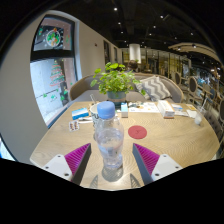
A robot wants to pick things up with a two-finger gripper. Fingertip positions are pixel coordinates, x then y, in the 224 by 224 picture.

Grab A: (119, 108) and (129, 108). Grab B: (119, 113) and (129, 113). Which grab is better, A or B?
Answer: B

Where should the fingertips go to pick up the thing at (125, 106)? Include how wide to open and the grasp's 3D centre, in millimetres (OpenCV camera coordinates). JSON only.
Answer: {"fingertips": [[119, 112], [129, 111]], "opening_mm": 63, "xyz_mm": [71, 3, 527]}

